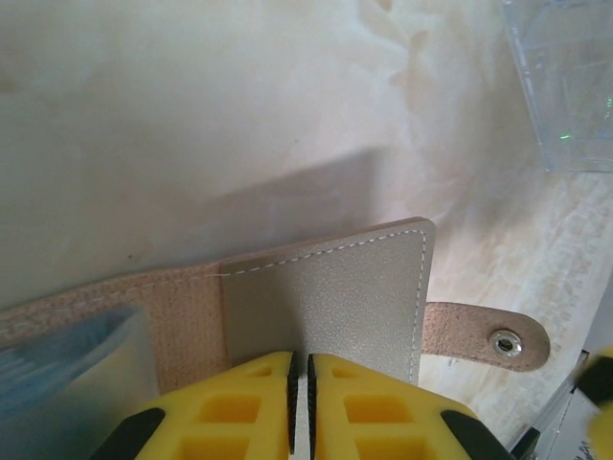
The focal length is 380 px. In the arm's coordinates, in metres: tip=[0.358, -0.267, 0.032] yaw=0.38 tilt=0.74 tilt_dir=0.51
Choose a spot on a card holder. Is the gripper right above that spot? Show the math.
Card holder: pixel (326, 298)
Going straight down, the gripper lands at: (264, 340)
Error right in the picture ~ 0.011 m
Error up in the picture ~ 0.015 m
Picture right, in the arm's axes = (cos(yaw), sin(yaw)) = (cos(0.38), sin(0.38)) = (0.929, 0.371)
Picture up, in the arm's axes = (-sin(yaw), cos(yaw)) = (-0.371, 0.929)
Move = error right * picture right + error up * picture up = 0.011 * (0.929, 0.371) + 0.015 * (-0.371, 0.929) = (0.005, 0.018) m
Target = tip + move = (0.358, -0.267) + (0.005, 0.018) = (0.363, -0.249) m
Distance to move = sqrt(0.005**2 + 0.018**2) = 0.019 m
Lined up (within 0.02 m)? 0.019 < 0.02, so yes
